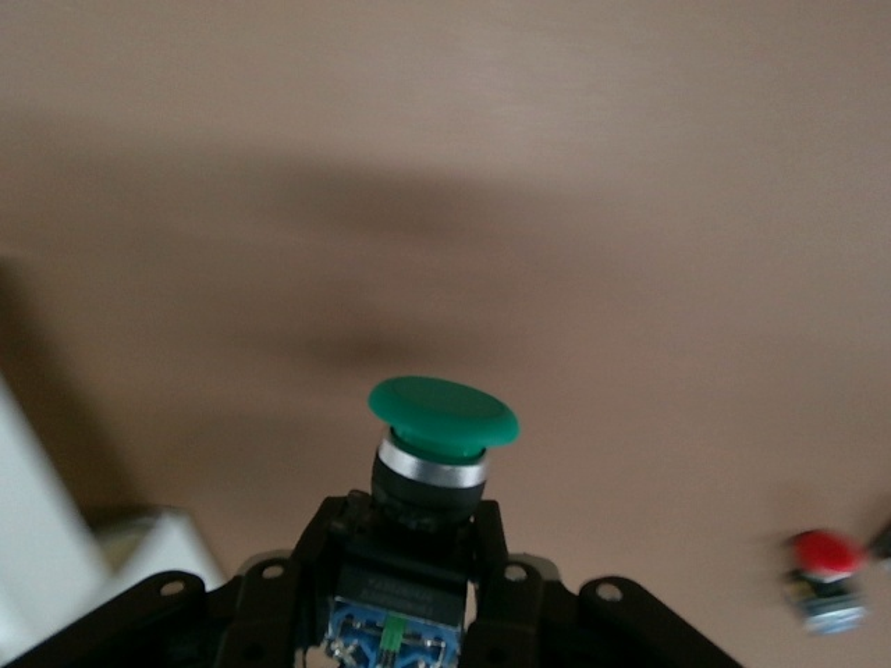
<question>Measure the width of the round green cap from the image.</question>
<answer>About 0.040 m.</answer>
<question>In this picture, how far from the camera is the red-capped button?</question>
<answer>About 0.402 m.</answer>
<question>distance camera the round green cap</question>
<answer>About 0.134 m.</answer>
